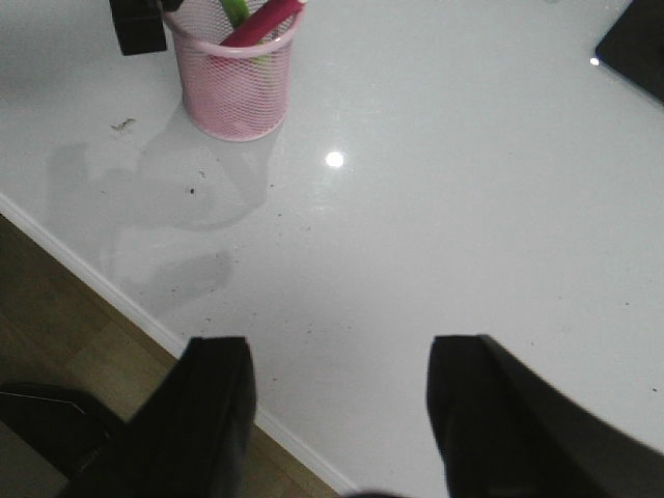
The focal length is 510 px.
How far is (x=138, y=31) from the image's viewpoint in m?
0.23

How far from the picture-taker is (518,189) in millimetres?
410

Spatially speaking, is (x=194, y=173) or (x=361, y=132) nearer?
(x=194, y=173)

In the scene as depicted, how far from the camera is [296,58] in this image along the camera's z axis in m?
0.43

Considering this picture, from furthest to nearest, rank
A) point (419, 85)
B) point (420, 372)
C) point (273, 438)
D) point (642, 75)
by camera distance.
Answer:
1. point (642, 75)
2. point (419, 85)
3. point (420, 372)
4. point (273, 438)

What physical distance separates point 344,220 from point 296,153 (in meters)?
0.07

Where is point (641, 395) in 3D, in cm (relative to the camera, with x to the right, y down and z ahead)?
(21.6, 11.0, 35.6)

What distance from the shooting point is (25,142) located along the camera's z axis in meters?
0.36

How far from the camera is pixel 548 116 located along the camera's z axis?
0.45 meters

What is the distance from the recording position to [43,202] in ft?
1.14

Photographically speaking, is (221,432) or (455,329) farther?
(455,329)

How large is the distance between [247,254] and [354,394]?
118 millimetres

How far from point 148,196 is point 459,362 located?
30.8 cm

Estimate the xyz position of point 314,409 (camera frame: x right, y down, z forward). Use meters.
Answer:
(-0.009, 0.108, 0.322)

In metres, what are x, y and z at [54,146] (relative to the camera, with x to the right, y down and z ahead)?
(-0.195, -0.064, 0.366)

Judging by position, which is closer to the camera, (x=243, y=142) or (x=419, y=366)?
(x=419, y=366)

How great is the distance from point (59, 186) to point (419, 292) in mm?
261

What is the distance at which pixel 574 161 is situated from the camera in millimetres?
430

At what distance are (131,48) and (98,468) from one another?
0.696 feet

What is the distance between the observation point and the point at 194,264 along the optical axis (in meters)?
0.35

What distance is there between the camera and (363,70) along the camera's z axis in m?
0.43

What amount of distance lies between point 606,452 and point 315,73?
0.40 m

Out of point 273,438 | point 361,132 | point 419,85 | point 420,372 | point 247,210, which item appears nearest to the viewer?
point 273,438
